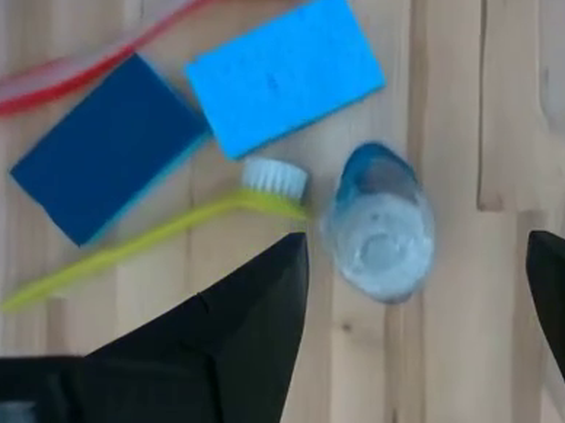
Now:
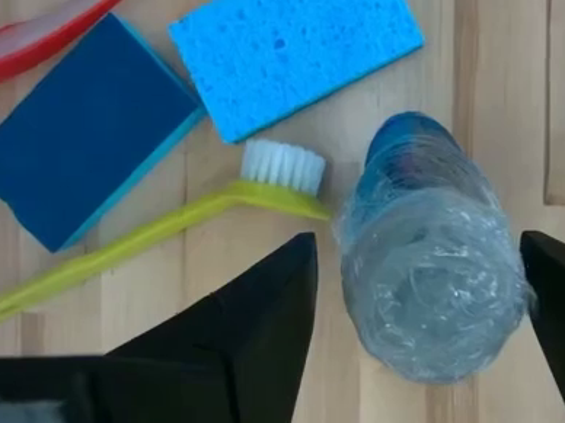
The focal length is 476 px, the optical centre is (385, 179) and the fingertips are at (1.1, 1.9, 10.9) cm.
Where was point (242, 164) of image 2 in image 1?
[241, 176]
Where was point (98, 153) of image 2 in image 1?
[121, 166]
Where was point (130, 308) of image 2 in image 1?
[142, 294]
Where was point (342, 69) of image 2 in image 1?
[321, 102]
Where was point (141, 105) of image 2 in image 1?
[159, 128]
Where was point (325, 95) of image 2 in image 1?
[308, 122]
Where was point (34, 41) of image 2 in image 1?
[72, 74]
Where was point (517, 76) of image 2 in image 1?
[457, 110]
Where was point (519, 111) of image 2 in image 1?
[458, 137]
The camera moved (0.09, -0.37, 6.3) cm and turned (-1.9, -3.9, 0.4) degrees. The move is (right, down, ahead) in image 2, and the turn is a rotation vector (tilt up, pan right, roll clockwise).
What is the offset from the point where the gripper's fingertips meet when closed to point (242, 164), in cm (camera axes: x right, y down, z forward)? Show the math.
Same point in image 1: (241, 176)
Lens distortion: small
Without the rotation = (241, 176) rotated by (1.9, 3.9, -0.4) degrees = (276, 161)
Parallax in x = 276 - 242 = 34 px
Pixels from centre = 276 - 385 = -109 px
Depth = (focal length · move right - pixels from centre · move ahead) / parallax = (476 · 0.09 - (-109) · 6.3) / 34 = (42.84 - (-686.7)) / 34 = 729.54 / 34 = 21.5 cm
Right of the camera = (x - centre x) · depth / focal length = (242 - 385) · 21.5 / 476 = -6.5 cm
Down from the camera = (y - centre y) · depth / focal length = (164 - 179) · 21.5 / 476 = -0.7 cm
From the fingertips = (right, down, depth) - fingertips = (-6.5, -0.7, 21.5) - (1.1, 1.9, 10.9) = (-7.6, -2.6, 10.6) cm
Would the fingertips close on that exact spot? no
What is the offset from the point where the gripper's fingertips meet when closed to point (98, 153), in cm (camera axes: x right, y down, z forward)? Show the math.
Same point in image 1: (121, 166)
Lens distortion: small
Without the rotation = (121, 166) rotated by (1.9, 3.9, -0.4) degrees = (161, 153)
Parallax in x = 161 - 98 = 63 px
Pixels from centre = 161 - 385 = -224 px
Depth = (focal length · move right - pixels from centre · move ahead) / parallax = (476 · 0.09 - (-224) · 6.3) / 63 = (42.84 - (-1411.2)) / 63 = 1454.04 / 63 = 23.1 cm
Right of the camera = (x - centre x) · depth / focal length = (98 - 385) · 23.1 / 476 = -13.9 cm
Down from the camera = (y - centre y) · depth / focal length = (153 - 179) · 23.1 / 476 = -1.3 cm
From the fingertips = (right, down, depth) - fingertips = (-13.9, -1.3, 23.1) - (1.1, 1.9, 10.9) = (-15.0, -3.2, 12.2) cm
Would the fingertips close on that exact spot? no
